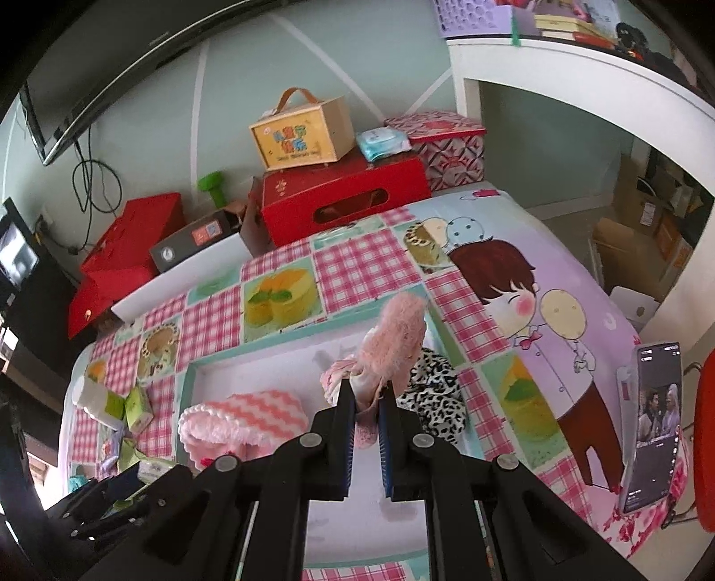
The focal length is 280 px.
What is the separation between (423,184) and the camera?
1.646ft

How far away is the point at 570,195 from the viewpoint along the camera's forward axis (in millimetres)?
894

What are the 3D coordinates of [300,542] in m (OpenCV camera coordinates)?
(-0.014, 0.050, 0.044)

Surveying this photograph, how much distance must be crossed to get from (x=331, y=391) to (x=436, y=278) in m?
0.244

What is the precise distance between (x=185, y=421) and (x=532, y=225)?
1.672ft

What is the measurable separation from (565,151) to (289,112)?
1.030 metres

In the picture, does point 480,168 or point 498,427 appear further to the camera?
point 480,168

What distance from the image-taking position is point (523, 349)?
0.792ft

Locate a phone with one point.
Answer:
(652, 425)

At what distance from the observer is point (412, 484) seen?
6.5cm

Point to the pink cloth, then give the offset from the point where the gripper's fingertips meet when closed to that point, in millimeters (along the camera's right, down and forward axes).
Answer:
(243, 418), offset (-103, 53, 79)

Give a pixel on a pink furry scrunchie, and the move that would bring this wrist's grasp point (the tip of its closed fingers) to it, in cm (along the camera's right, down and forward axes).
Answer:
[394, 343], offset (1.1, -2.5, -2.3)

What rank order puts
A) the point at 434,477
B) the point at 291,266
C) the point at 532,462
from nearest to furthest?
1. the point at 434,477
2. the point at 532,462
3. the point at 291,266

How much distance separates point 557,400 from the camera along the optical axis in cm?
19.8

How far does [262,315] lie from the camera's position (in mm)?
354

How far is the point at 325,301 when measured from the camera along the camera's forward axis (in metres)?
0.343

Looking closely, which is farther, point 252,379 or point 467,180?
point 467,180

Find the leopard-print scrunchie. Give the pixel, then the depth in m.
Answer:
[435,402], 0.202 m

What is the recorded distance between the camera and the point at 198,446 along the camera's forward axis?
0.225 metres

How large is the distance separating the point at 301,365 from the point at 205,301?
23.4 cm

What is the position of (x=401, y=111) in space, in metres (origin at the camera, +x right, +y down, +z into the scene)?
(0.106, -0.554, 0.594)
